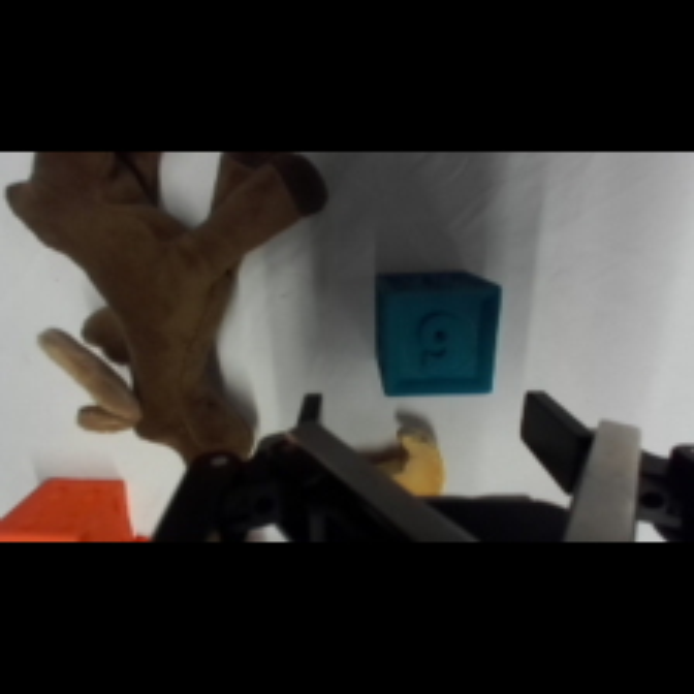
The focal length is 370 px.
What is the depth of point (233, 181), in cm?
18.7
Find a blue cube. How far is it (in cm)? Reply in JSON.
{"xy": [438, 333], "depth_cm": 18.6}
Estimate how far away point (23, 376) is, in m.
0.243
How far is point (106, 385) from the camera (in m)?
0.180
